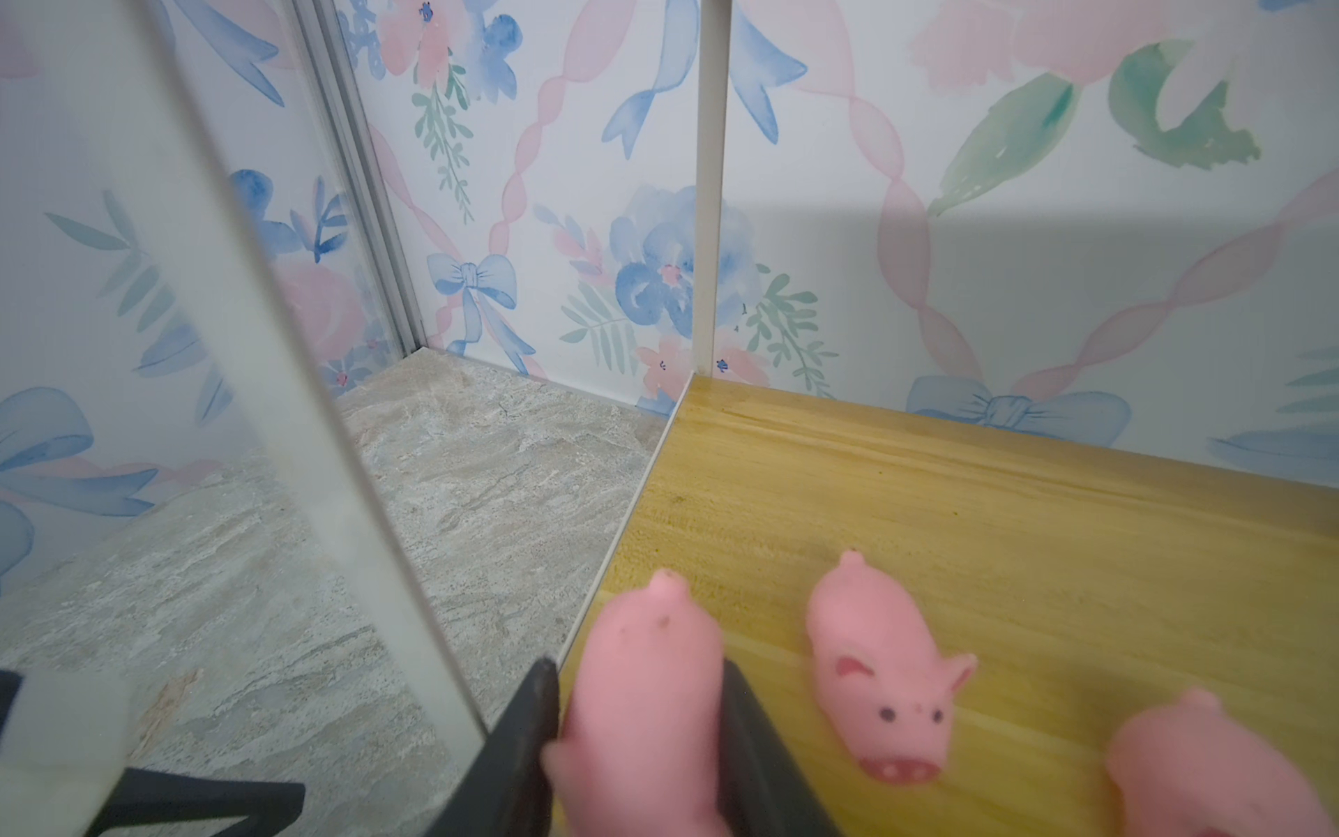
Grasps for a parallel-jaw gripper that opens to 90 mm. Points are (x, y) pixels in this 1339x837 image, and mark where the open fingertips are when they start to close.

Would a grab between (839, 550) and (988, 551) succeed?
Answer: No

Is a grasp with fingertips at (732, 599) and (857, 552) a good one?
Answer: No

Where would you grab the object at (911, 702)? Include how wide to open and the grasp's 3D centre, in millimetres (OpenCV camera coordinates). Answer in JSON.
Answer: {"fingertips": [[771, 686], [946, 652]], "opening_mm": 52, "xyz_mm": [63, 65, 129]}

